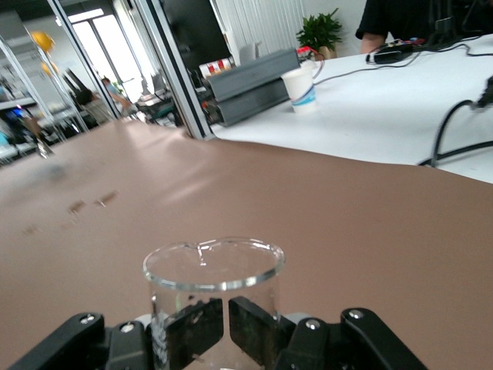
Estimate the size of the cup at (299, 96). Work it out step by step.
Physical size ≈ 9.1 cm
Edge pixels: (296, 69), (302, 112)
Size in the image = √((302 − 296)² + (112 − 69)²) = 43 px
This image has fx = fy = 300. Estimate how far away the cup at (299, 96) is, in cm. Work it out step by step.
Distance from the camera = focal length × physical size / size in the image = 300 × 9.1 / 43 = 63.5 cm
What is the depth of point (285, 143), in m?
0.534
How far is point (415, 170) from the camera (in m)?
0.312
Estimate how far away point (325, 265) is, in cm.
24.2
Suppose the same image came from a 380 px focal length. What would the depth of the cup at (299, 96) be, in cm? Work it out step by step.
Distance from the camera = focal length × physical size / size in the image = 380 × 9.1 / 43 = 80.4 cm
